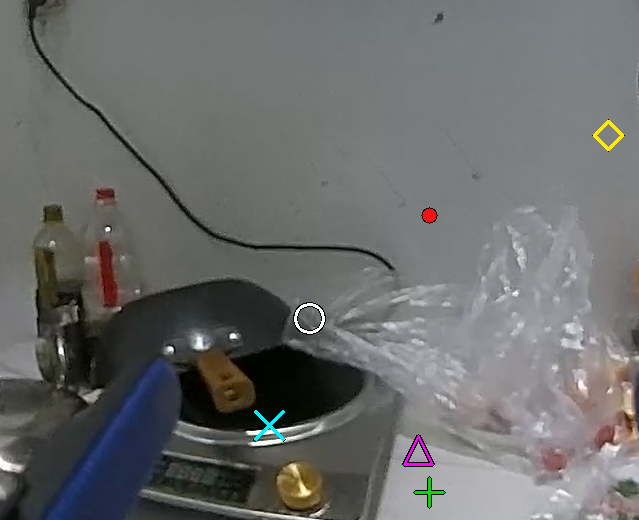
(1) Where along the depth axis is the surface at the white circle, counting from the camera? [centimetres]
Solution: 70.6
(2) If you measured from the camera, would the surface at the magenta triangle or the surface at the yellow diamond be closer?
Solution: surface at the magenta triangle
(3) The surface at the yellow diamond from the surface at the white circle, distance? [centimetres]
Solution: 53.3
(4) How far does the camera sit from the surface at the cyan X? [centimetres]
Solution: 58.9
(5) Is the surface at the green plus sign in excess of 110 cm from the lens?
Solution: No
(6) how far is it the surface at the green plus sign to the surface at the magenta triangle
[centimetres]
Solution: 9.0
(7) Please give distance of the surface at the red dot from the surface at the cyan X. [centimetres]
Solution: 44.5
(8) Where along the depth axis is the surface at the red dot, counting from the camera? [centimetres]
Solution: 89.8
